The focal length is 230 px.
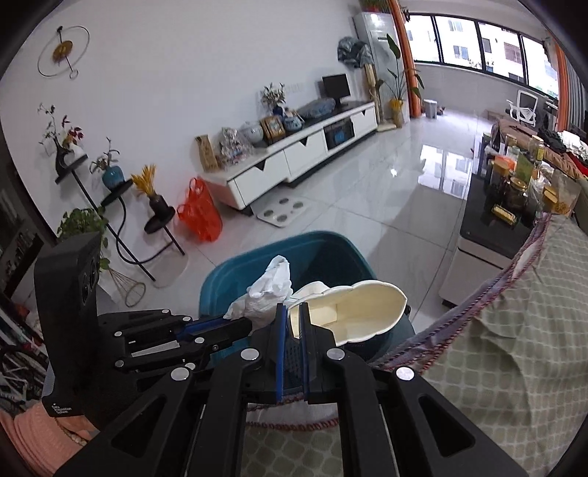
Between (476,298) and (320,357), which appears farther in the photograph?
(476,298)

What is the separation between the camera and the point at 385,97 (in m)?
2.195

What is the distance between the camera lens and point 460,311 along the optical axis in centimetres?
11.5

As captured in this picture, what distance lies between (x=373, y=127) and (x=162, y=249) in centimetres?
241.4

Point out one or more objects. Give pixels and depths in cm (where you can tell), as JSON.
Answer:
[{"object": "green checked cover", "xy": [515, 330]}, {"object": "flattened cream paper cup", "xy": [352, 308], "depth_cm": 15.0}, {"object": "bin", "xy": [323, 246], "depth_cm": 30.0}]

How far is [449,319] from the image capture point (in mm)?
117

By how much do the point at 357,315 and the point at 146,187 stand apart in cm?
138.4

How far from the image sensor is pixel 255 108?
1528 millimetres

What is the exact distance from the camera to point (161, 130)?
110.8cm

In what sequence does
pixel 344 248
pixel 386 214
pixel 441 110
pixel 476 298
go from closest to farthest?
pixel 476 298, pixel 344 248, pixel 386 214, pixel 441 110

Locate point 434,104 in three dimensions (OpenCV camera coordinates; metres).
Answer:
(2.146, -2.212, 2.296)

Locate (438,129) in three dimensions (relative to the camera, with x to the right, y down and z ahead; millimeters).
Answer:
(1895, -1581, 2104)

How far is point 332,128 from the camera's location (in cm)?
171.4

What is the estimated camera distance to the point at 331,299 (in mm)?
151

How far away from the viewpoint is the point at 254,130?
1494 millimetres

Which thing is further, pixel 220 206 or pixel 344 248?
pixel 220 206

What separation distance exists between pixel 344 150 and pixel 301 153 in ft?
2.091

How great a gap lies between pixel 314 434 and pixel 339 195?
1538 millimetres
